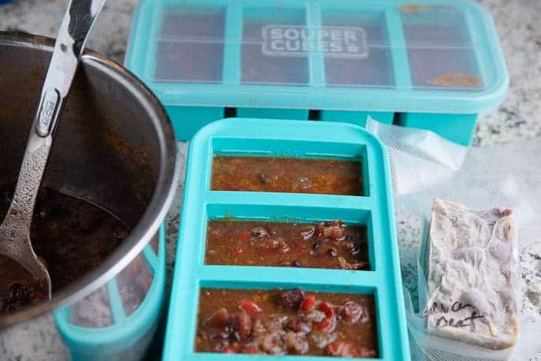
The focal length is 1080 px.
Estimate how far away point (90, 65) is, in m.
0.687
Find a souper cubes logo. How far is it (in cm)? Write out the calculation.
Position in the image: (315, 41)
Edges: (263, 39), (365, 42)
Span in pixels = √((365 - 263)² + (42 - 39)²) = 102 px
Physical span ≈ 8.2 cm
Distance from the camera = focal length · physical span / span in pixels = 1080 · 8.2 / 102 = 86.8 cm
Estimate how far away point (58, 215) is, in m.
0.754
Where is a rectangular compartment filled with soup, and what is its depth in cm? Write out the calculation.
Position in the image: (286, 322)
Edges: (198, 319), (376, 327)
Span in pixels = √((376 - 198)² + (327 - 319)²) = 178 px
Physical span ≈ 10.8 cm
Distance from the camera = focal length · physical span / span in pixels = 1080 · 10.8 / 178 = 65.5 cm
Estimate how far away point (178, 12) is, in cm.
88.8
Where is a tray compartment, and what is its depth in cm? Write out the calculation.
Position in the image: (270, 290)
Edges: (196, 295), (377, 307)
Span in pixels = √((377 - 196)² + (307 - 295)²) = 181 px
Physical span ≈ 11.3 cm
Distance from the camera = focal length · physical span / span in pixels = 1080 · 11.3 / 181 = 67.4 cm
